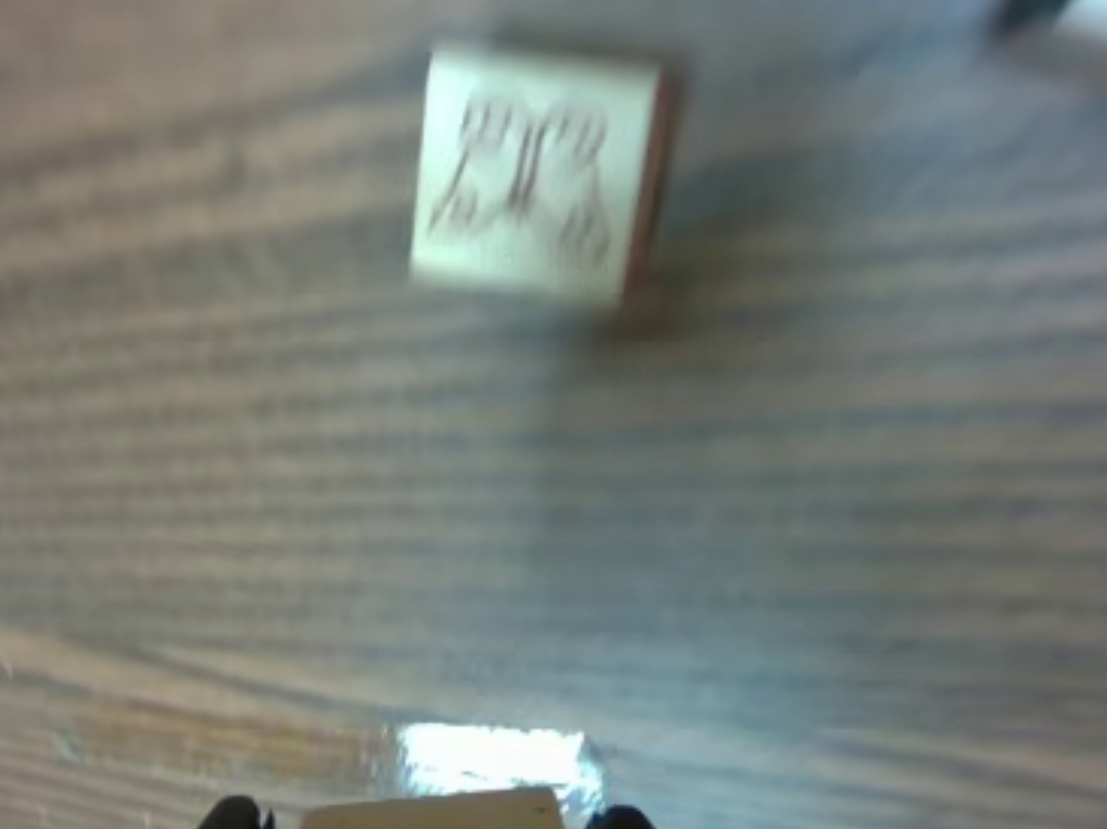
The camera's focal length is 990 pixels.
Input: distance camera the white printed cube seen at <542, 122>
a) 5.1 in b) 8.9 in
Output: a) 5.1 in
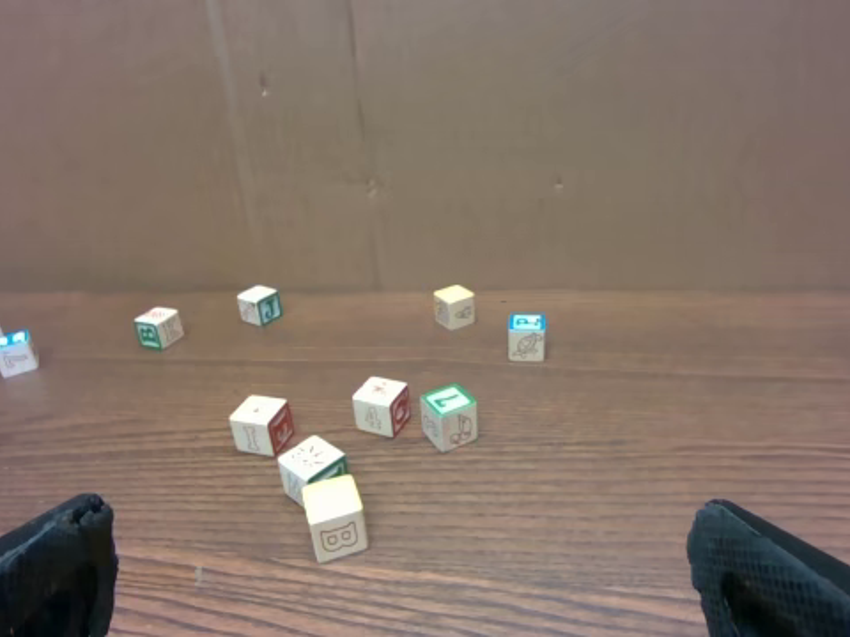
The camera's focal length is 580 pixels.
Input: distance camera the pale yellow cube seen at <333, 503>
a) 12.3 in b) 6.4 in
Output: a) 12.3 in
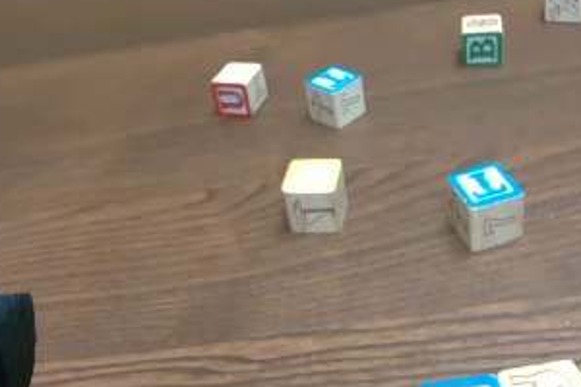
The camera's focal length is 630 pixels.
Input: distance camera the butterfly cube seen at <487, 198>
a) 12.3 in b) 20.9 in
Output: a) 12.3 in
